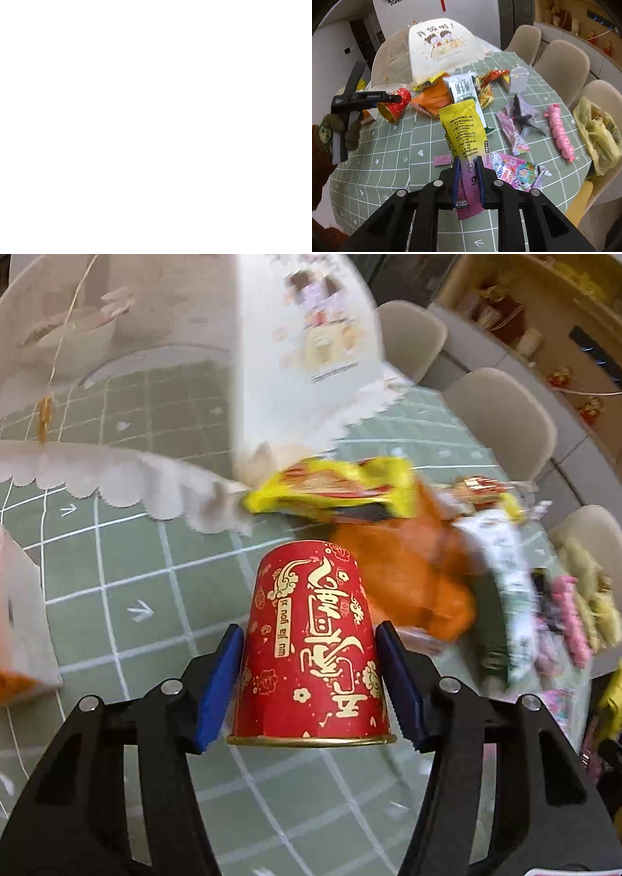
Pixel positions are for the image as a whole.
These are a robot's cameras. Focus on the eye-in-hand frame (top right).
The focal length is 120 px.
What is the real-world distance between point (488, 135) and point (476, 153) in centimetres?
13.6

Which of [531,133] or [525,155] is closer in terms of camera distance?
[525,155]

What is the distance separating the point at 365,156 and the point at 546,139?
0.480m

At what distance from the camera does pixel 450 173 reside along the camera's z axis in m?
0.088

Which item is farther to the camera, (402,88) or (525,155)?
(402,88)

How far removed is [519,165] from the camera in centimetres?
19.5

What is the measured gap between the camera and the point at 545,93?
1.004ft

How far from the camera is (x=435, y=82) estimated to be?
1.068ft

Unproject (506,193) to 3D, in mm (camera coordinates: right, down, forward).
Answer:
(24, 41, 64)

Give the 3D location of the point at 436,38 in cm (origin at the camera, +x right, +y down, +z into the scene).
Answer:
(-12.0, -35.1, 38.4)

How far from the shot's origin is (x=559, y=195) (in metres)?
0.149

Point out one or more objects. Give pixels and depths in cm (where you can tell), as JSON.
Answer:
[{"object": "cream food cover", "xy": [441, 47], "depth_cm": 39.9}, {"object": "yellow wrapper", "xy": [464, 135], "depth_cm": 12.0}, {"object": "pink tissue pack", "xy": [517, 171], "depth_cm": 19.1}, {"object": "fridge", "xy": [435, 10]}]

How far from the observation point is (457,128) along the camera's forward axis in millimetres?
121

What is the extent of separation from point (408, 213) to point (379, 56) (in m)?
0.676

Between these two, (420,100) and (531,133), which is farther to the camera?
(420,100)

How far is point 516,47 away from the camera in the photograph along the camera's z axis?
104.3cm

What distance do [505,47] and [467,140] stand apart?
2.059m

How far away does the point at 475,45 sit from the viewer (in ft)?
1.525
